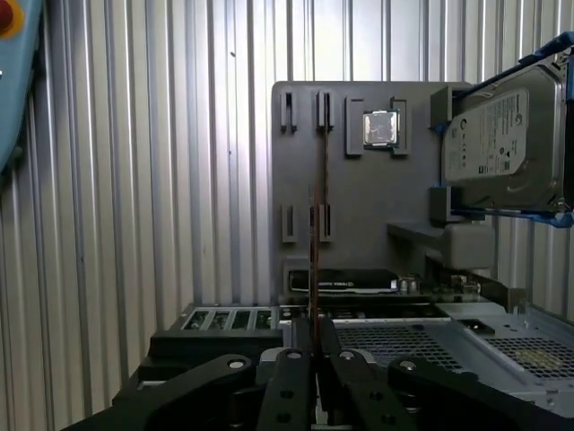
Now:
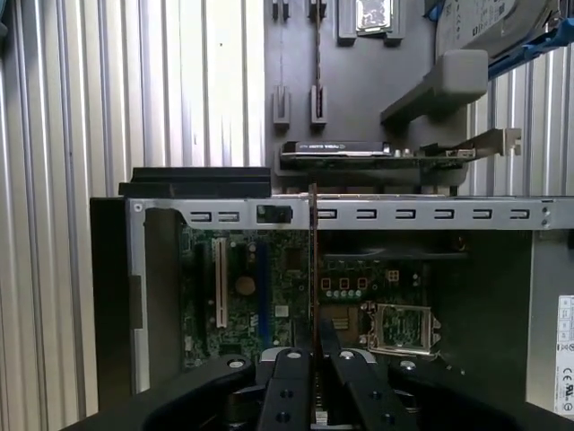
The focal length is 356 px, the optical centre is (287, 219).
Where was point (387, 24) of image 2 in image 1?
[393, 140]
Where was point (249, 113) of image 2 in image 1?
[257, 223]
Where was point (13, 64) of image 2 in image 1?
[26, 176]
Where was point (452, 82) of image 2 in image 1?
[458, 259]
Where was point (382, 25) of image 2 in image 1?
[389, 141]
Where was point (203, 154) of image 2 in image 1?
[212, 266]
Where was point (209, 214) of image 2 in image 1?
hidden
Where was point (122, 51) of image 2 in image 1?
[132, 164]
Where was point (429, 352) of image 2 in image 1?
out of view
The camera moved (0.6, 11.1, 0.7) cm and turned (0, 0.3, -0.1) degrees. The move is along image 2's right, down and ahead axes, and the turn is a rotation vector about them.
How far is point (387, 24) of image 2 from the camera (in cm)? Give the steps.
In image 1: (393, 140)
Lens distortion: small
Corrected for the turn = (393, 140) rotated by (0, -0.3, 0.1) degrees = (391, 140)
Disparity in y = 140 - 24 = 116 px
Pixels from centre = 140 - 219 = -79 px
Depth = (focal length * move down - pixels from centre * move ahead) / disparity = (356 * 11.1 - (-79) * 0.7) / 116 = (3951.6 - (-55.3)) / 116 = 4006.9 / 116 = 34.5 cm
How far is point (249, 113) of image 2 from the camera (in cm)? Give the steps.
In image 1: (257, 223)
Lens distortion: small
Corrected for the turn = (257, 223) rotated by (0, -0.3, 0.1) degrees = (255, 223)
Disparity in y = 223 - 113 = 110 px
Pixels from centre = 223 - 219 = 4 px
Depth = (focal length * move down - pixels from centre * move ahead) / disparity = (356 * 11.1 - 4 * 0.7) / 110 = (3951.6 - 2.8) / 110 = 3948.8 / 110 = 35.9 cm
